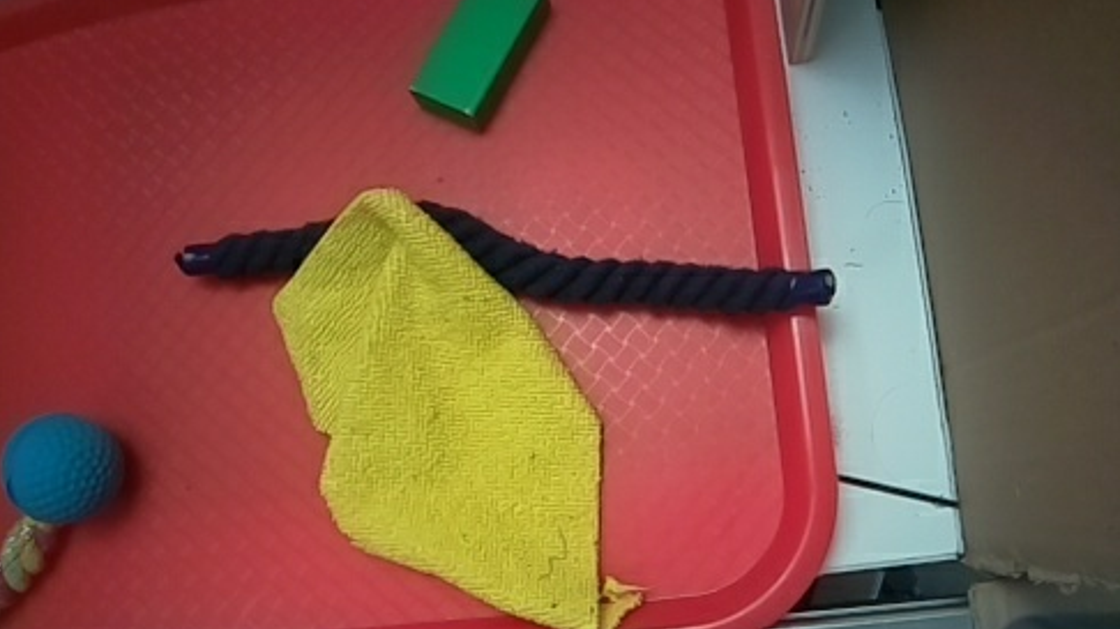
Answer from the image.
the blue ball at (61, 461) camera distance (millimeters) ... 279
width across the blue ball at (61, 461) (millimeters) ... 43
